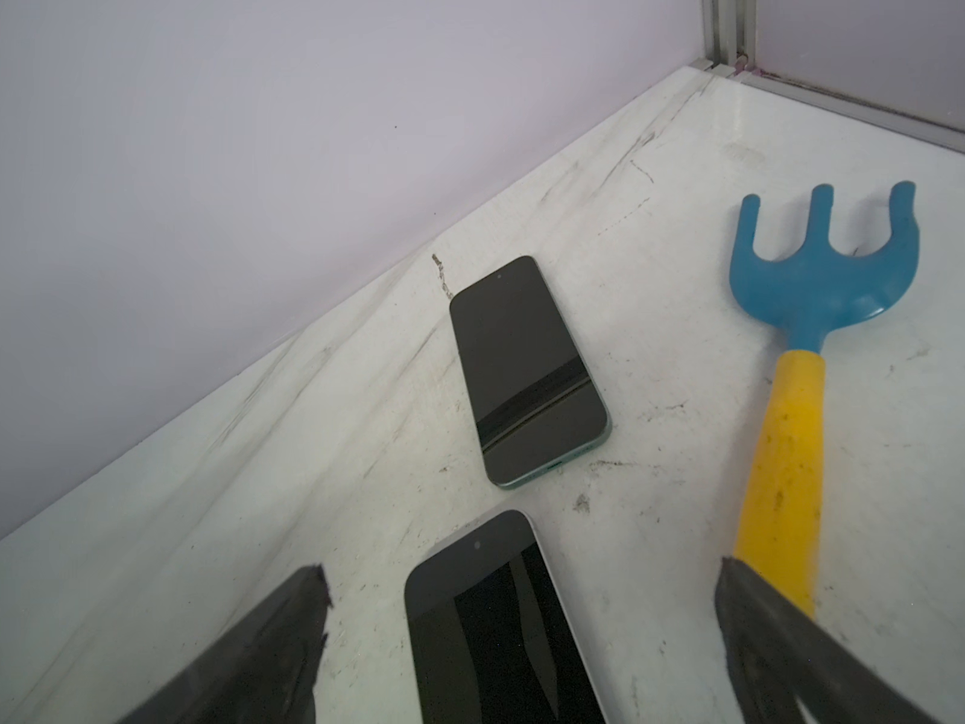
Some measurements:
Question: Move the jaws to point at the phone near (500,667): how far each way? Answer in cm. A rough figure will do. Format: JSON Count right and up as positive.
Answer: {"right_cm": -1, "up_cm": -9}

Question: Along the gripper's axis, how far is the phone near (500,667) ahead of the jaws? Answer in cm. A rough figure will do. Format: JSON
Answer: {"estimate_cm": 3}

